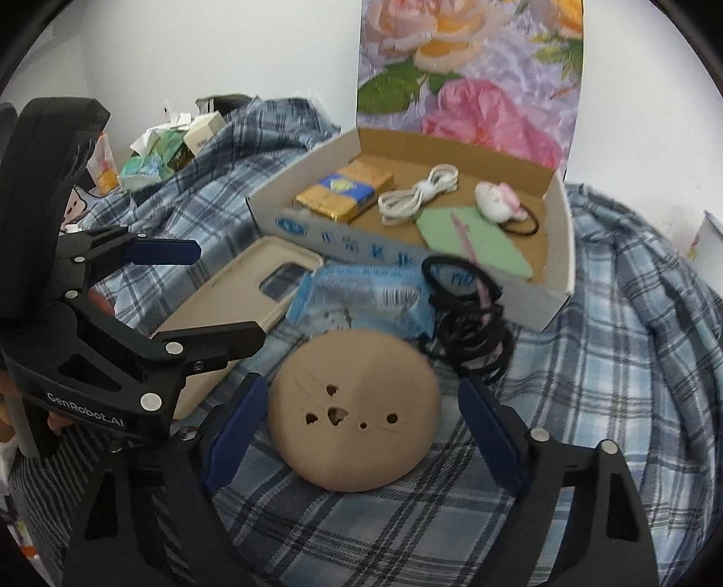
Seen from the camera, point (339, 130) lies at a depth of 0.389 m.
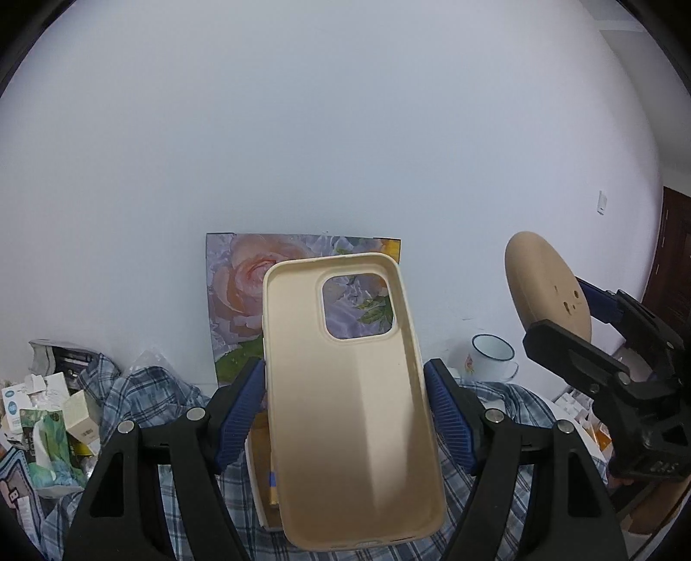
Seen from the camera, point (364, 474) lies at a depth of 0.092 m.
